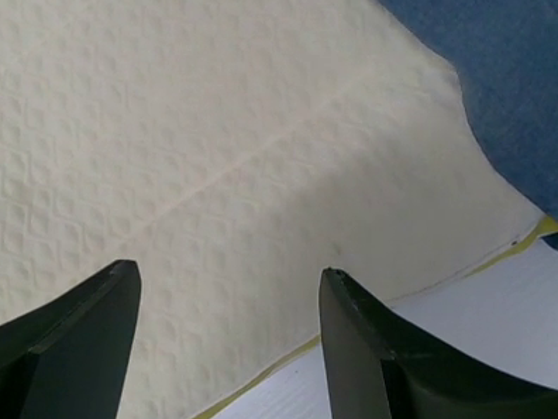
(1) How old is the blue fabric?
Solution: I can't tell the blue fabric's age from a photo.
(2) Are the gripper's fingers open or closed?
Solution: Open, spread apart
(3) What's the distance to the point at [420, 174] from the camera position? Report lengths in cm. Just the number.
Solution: 26.3
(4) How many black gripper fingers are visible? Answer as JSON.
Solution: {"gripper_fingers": 2}
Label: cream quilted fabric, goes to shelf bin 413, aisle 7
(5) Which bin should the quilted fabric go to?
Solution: It should go to shelf bin 413.
